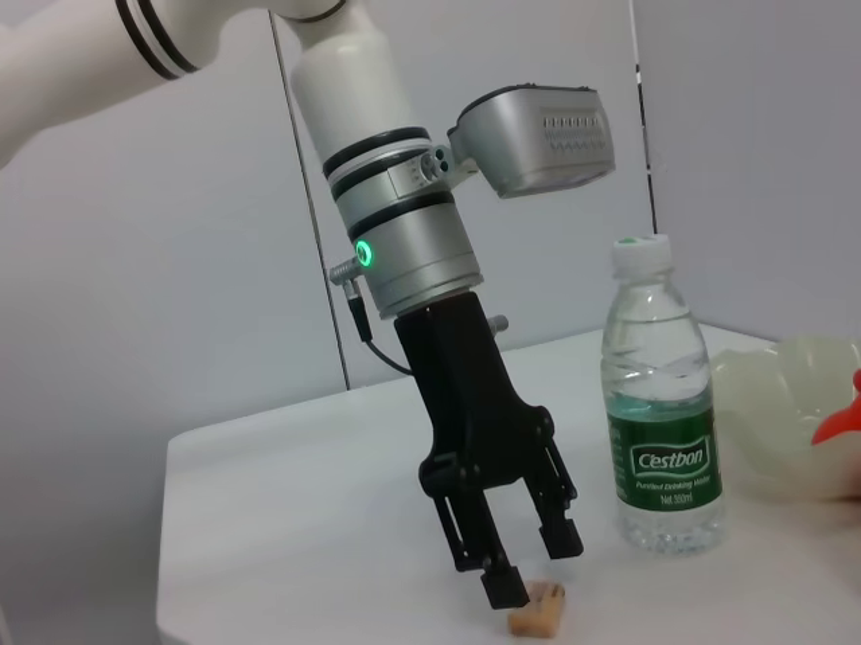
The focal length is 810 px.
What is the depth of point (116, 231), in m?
0.815
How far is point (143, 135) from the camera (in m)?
0.805
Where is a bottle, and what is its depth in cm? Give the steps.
Location: (655, 372)
Edges: (641, 238), (674, 553)
Size in pixels = √((674 - 641)² + (553 - 238)²) = 317 px
Physical size ≈ 17.9 cm
Depth = focal length · physical size / size in pixels = 810 · 17.9 / 317 = 45.7 cm
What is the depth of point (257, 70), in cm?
82.3
